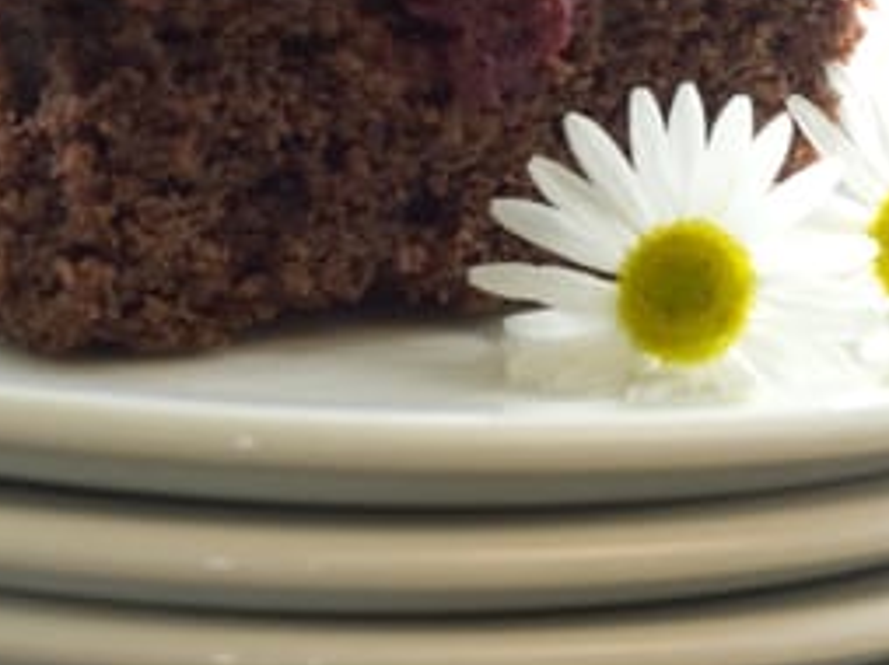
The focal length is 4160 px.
The length of the white petal at <547, 288> is what?
1.4cm
Check whether the yellow flower center at <687, 292> measures more than 3cm from side to side.
A. Yes B. No
B
Give me the range from the camera to the white daisy flower at <677, 260>.
A. 25.8cm B. 38.7cm
B
To pick up the white petal at <547, 288>, how wide is it across?
0.3cm
Work out how far the white daisy flower at <677, 260> is from the white petal at <547, 288>.
1.2cm
Please check if the white daisy flower at <677, 260>'s width goes beyond 1.7cm.
A. Yes B. No
A
